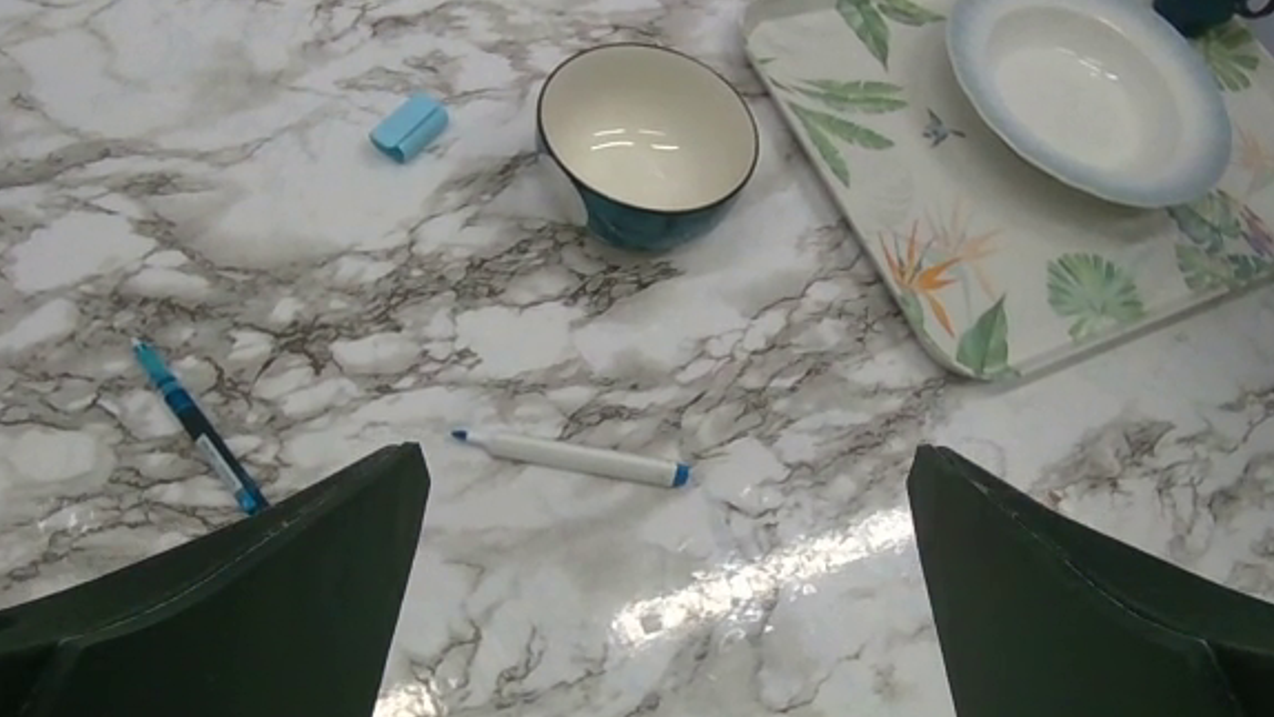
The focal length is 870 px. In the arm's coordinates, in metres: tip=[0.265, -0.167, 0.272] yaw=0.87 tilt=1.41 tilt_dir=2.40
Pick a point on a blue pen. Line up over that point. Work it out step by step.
Blue pen: at (196, 422)
Spot straight below the gripper: (539, 703)
Offset right in the picture ~ -0.160 m
Offset up in the picture ~ 0.109 m
Picture right, in the arm's axes = (cos(yaw), sin(yaw)) = (cos(0.87), sin(0.87)) = (0.645, 0.764)
Picture up, in the arm's axes = (-sin(yaw), cos(yaw)) = (-0.764, 0.645)
Move = offset right * picture right + offset up * picture up = -0.160 * (0.645, 0.764) + 0.109 * (-0.764, 0.645) = (-0.186, -0.052) m
New position = tip + move = (0.265, -0.167) + (-0.186, -0.052) = (0.079, -0.219) m
Length of the move = sqrt((-0.186)**2 + (-0.052)**2) = 0.193 m
Lined up already (within 0.02 m)? 0.193 >= 0.02, so no
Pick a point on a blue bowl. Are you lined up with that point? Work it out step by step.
Blue bowl: at (646, 145)
Spot straight below the gripper: (539, 703)
Offset right in the picture ~ 0.031 m
Offset up in the picture ~ 0.289 m
Picture right, in the arm's axes = (cos(yaw), sin(yaw)) = (cos(0.87), sin(0.87)) = (0.645, 0.764)
Picture up, in the arm's axes = (-sin(yaw), cos(yaw)) = (-0.764, 0.645)
Move = offset right * picture right + offset up * picture up = 0.031 * (0.645, 0.764) + 0.289 * (-0.764, 0.645) = (-0.201, 0.210) m
New position = tip + move = (0.265, -0.167) + (-0.201, 0.210) = (0.064, 0.043) m
Length of the move = sqrt((-0.201)**2 + 0.210**2) = 0.291 m
Lined up (within 0.02 m)? 0.291 >= 0.02, so no
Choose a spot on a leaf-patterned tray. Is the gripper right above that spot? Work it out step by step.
Leaf-patterned tray: at (877, 154)
Spot straight below the gripper: (539, 703)
Offset right in the picture ~ 0.181 m
Offset up in the picture ~ 0.332 m
Picture right, in the arm's axes = (cos(yaw), sin(yaw)) = (cos(0.87), sin(0.87)) = (0.645, 0.764)
Picture up, in the arm's axes = (-sin(yaw), cos(yaw)) = (-0.764, 0.645)
Move = offset right * picture right + offset up * picture up = 0.181 * (0.645, 0.764) + 0.332 * (-0.764, 0.645) = (-0.137, 0.352) m
New position = tip + move = (0.265, -0.167) + (-0.137, 0.352) = (0.128, 0.185) m
Length of the move = sqrt((-0.137)**2 + 0.352**2) = 0.378 m
Lined up (within 0.02 m)? 0.378 >= 0.02, so no
